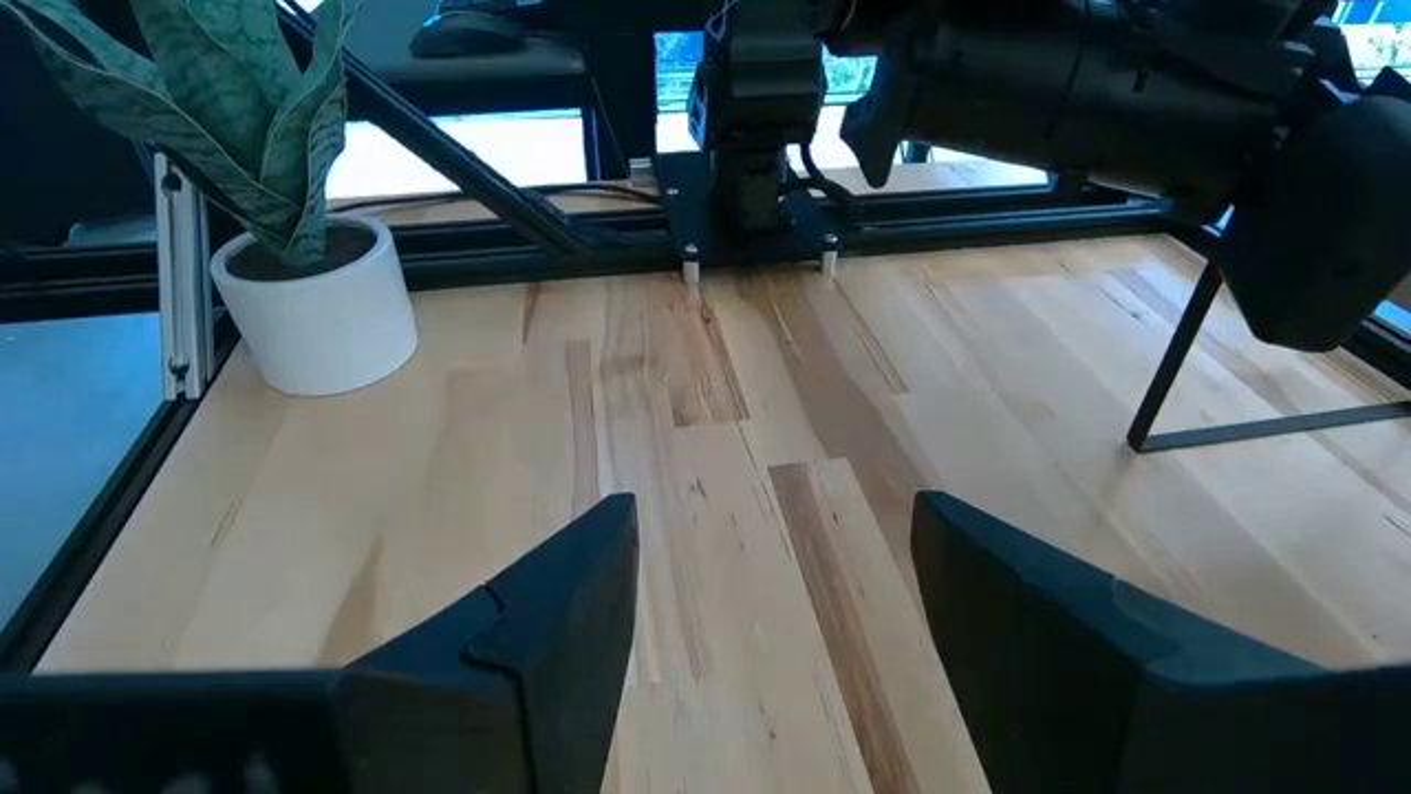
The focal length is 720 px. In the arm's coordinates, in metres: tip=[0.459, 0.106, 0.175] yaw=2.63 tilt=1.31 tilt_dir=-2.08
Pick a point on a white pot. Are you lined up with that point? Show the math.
White pot: pixel (311, 298)
Where the gripper would land if lowered straight down: below the image
Gap right in the image ~ -0.240 m
Gap up in the image ~ 0.272 m
Image right, in the arm's axes = (cos(yaw), sin(yaw)) = (cos(2.63), sin(2.63)) = (-0.872, 0.490)
Image up, in the arm's axes = (-sin(yaw), cos(yaw)) = (-0.490, -0.872)
Move = gap right * image right + gap up * image up = -0.240 * (-0.872, 0.490) + 0.272 * (-0.490, -0.872) = (0.076, -0.355) m
New position = tip + move = (0.459, 0.106) + (0.076, -0.355) = (0.535, -0.249) m
Distance to move = sqrt(0.076**2 + (-0.355)**2) = 0.363 m
Lined up (within 0.02 m)? 0.363 >= 0.02, so no
